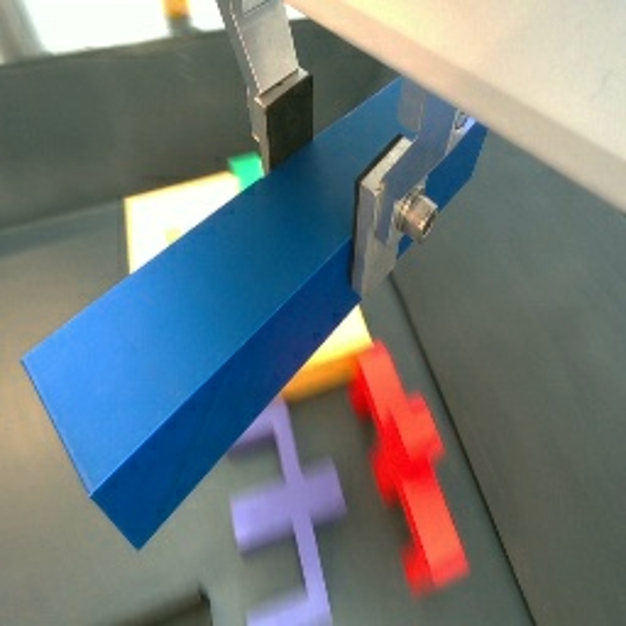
Let me know the depth of point (304, 394). Report lengths in centimeters. Format: JSON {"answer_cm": 42.6}
Tell me the distance from the viewpoint to point (50, 74). Report lengths in centimeters. Format: JSON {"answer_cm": 44.1}
How far does the camera sit from point (47, 524)? Report lengths in centimeters. Format: JSON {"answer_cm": 36.3}
Find the real distance, not the image one, between point (47, 524) and point (463, 399). Report lengths in centimeters. Format: JSON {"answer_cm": 43.0}
